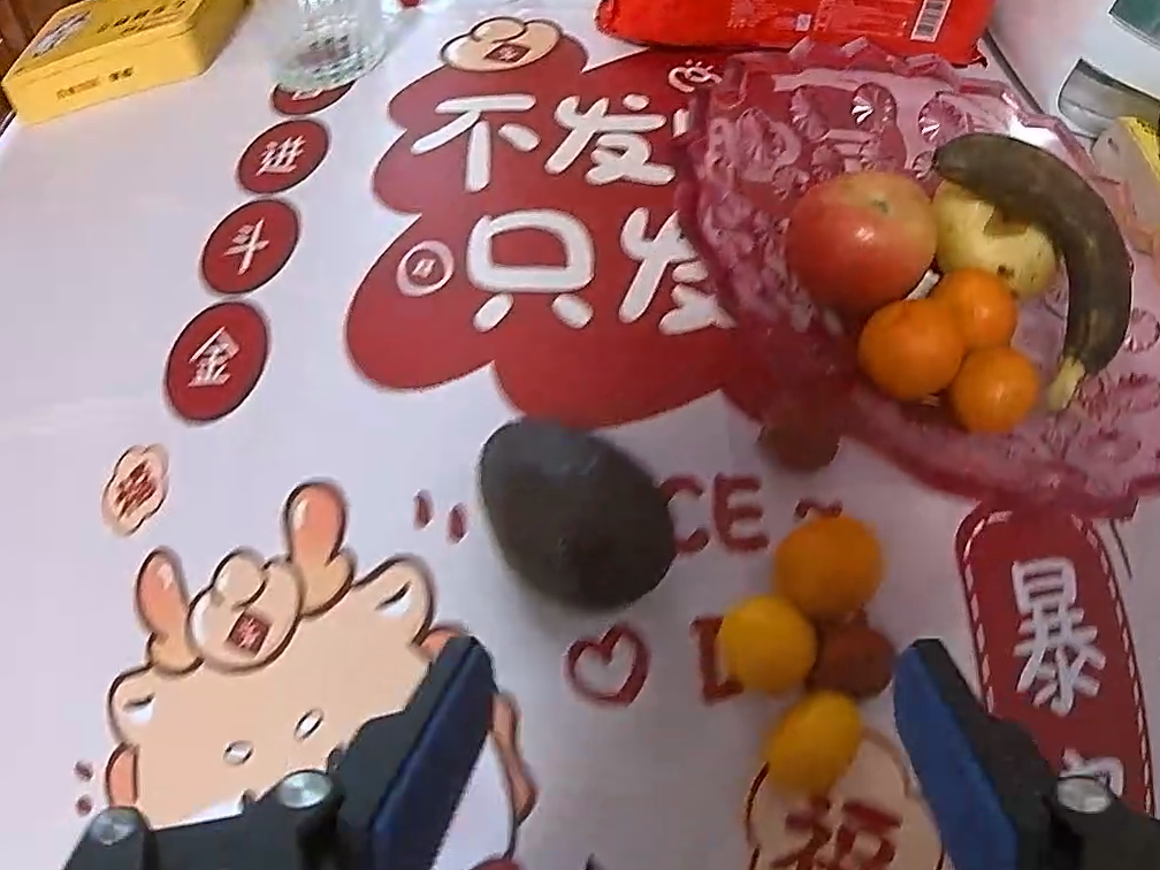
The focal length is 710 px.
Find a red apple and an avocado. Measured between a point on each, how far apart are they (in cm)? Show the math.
Red apple: pixel (864, 233), depth ≈ 27.9 cm
Avocado: pixel (577, 518), depth ≈ 21.1 cm
Difference in the image plane ≈ 15.7 cm
Depth difference = 27.9 − 21.1 = 6.8 cm
Total distance = √(difference in the image plane² + depth difference²) = √(15.7² + 6.8²) = 17.1 cm
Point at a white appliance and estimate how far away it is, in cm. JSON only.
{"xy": [1146, 20], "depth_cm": 33.7}
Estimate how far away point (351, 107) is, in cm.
33.8
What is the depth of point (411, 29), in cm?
37.6
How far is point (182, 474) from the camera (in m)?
0.241
